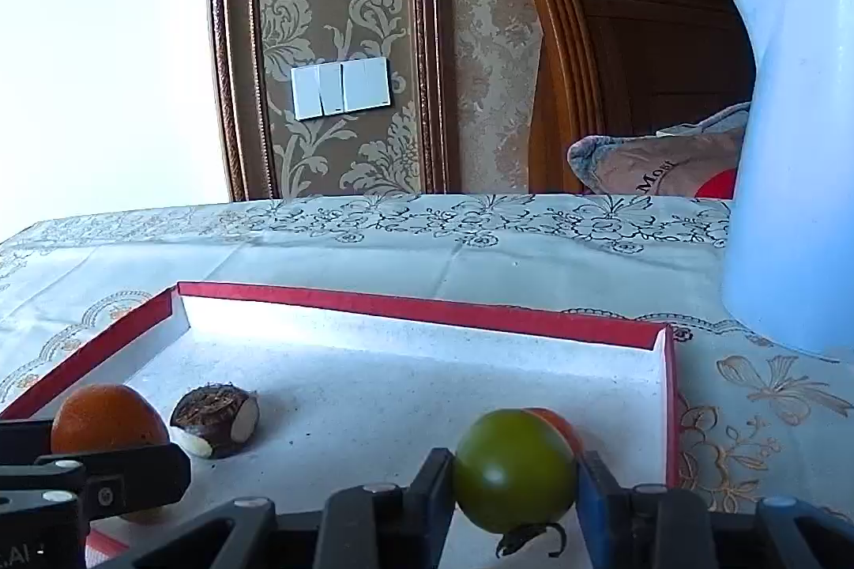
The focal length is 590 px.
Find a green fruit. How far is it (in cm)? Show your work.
Pixel: (513, 465)
Edge pixels: (514, 409), (514, 528)
Size in the image = 528 - 409 = 119 px
Real size: about 2.7 cm
Depth = focal length * real size / size in the image = 590 * 2.7 / 119 = 13.4 cm
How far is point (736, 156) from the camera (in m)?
1.116
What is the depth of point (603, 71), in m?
1.160
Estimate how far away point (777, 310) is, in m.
0.338
